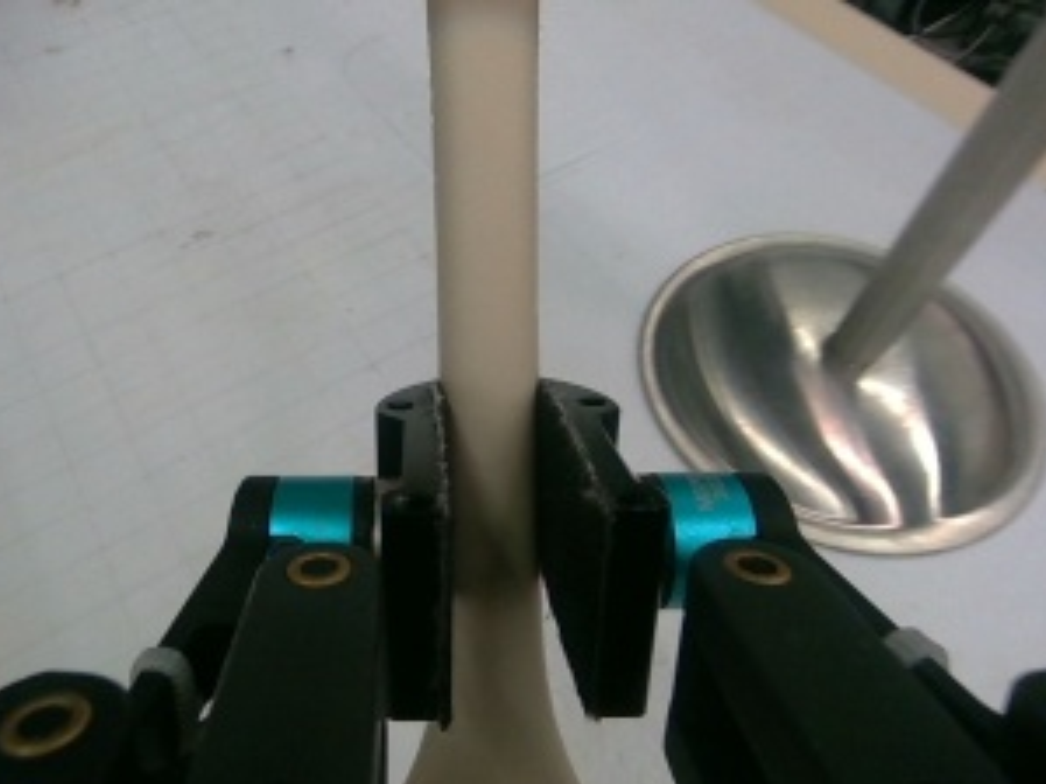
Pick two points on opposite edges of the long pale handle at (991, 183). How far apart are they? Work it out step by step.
Physical size ~ 1.8 cm
Endpoints: (957, 158), (1010, 198)
Apparent size = sqrt((1010 - 957)**2 + (198 - 158)**2) = 66 px
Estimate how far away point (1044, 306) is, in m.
0.31
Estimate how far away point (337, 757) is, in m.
0.05
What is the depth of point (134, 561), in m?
0.26
